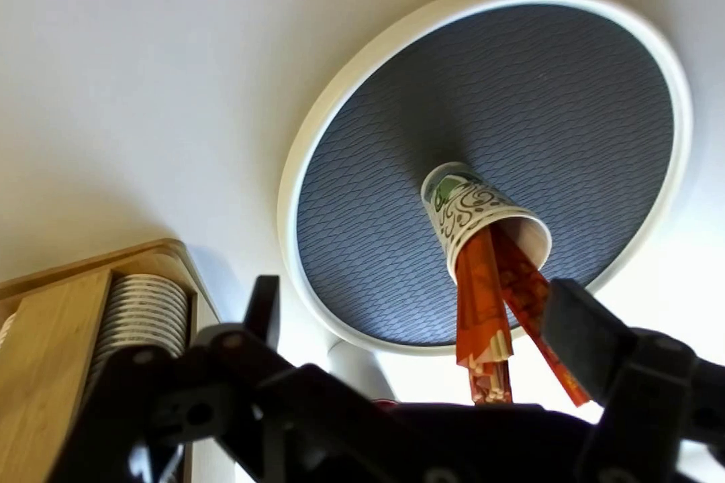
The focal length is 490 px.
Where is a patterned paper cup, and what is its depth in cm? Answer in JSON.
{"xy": [465, 203], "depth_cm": 42.8}
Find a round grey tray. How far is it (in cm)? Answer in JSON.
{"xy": [525, 94], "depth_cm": 47.3}
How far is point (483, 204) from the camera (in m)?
0.41
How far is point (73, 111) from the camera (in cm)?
43.0
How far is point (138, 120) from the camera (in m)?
0.44
